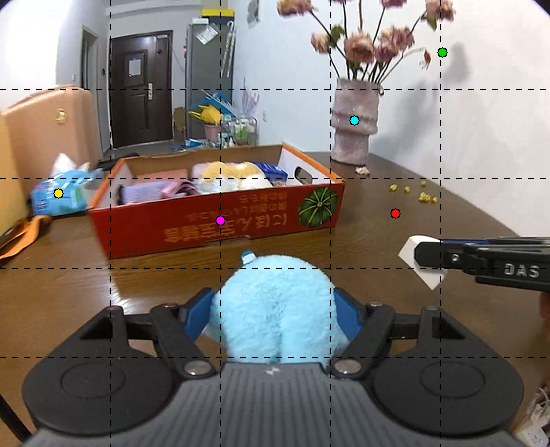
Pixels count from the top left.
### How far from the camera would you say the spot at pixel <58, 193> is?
about 33.4 cm

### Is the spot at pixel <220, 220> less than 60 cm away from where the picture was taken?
yes

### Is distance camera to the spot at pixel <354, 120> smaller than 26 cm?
no

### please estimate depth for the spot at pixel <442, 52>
about 47.2 cm

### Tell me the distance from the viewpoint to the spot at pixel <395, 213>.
about 42.7 cm

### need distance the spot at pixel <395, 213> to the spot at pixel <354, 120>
about 31.1 cm

